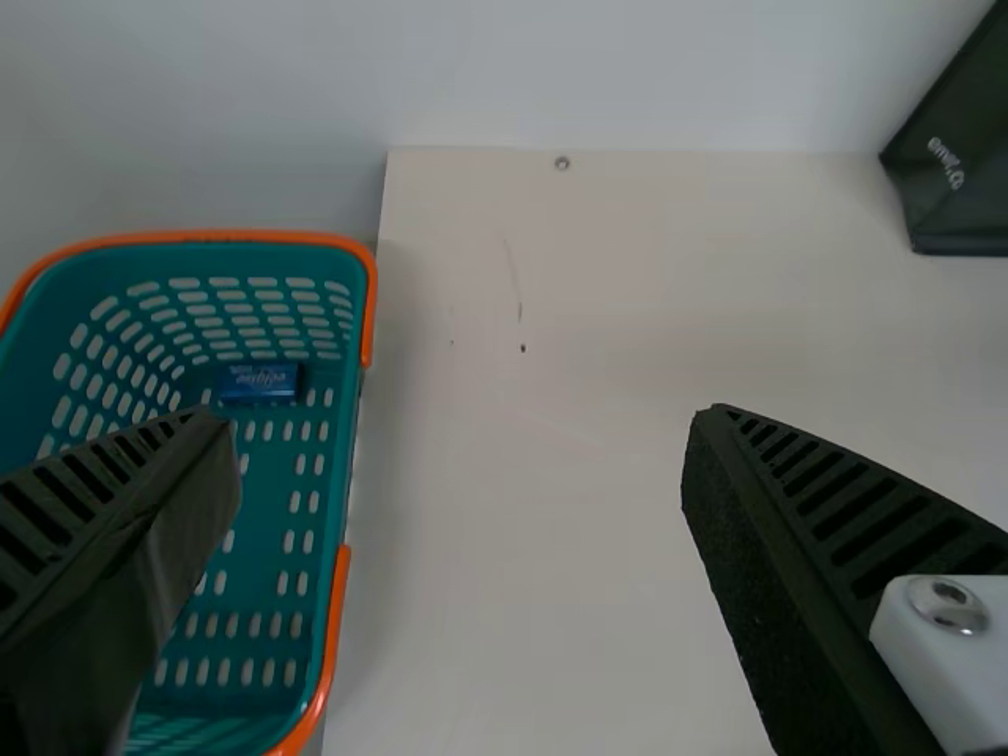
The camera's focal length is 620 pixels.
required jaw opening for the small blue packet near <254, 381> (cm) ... 4.1
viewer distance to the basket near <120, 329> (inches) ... 20.9
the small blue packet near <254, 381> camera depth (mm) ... 619
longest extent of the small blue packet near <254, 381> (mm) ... 83
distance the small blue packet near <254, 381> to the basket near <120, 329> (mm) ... 129
